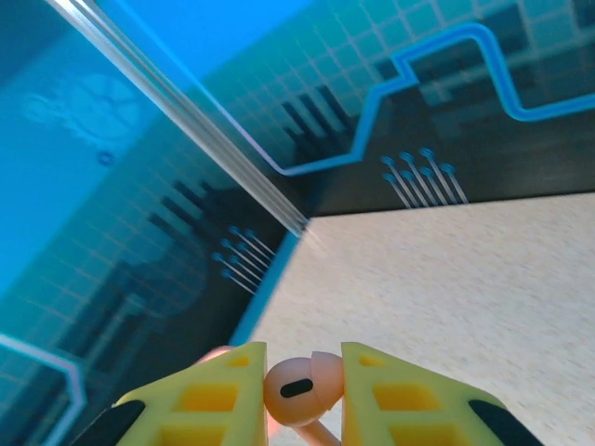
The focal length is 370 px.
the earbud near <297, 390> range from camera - 8 cm
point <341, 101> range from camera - 57 cm
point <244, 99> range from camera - 67 cm
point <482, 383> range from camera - 44 cm
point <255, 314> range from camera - 82 cm
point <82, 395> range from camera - 62 cm
